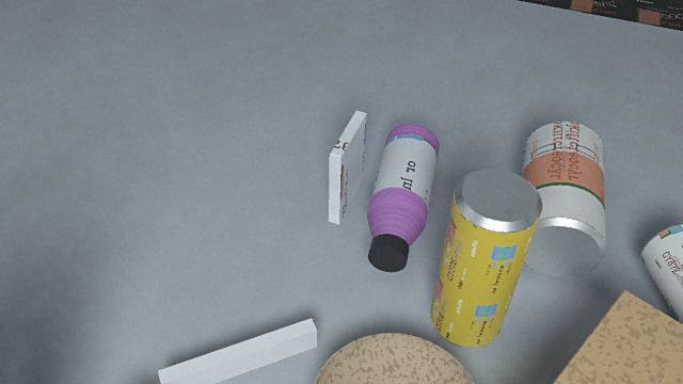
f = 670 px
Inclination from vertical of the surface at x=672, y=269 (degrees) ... 29 deg
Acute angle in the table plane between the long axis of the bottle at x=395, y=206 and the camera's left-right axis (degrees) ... 78 deg
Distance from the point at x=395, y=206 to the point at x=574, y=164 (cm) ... 14.5 centimetres
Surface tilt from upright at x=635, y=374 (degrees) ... 90 deg
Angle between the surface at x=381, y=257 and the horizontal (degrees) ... 90 deg
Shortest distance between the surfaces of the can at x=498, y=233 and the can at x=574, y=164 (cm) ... 3.6 centimetres
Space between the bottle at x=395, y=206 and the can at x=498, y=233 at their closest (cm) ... 2.8 centimetres
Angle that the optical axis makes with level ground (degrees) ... 46 deg
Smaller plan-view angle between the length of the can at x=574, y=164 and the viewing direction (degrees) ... 13 deg
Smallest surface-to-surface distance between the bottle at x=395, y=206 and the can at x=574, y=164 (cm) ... 7.0 centimetres
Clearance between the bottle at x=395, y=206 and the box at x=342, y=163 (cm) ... 1.4 centimetres
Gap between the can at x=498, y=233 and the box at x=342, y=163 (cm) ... 10.5 centimetres
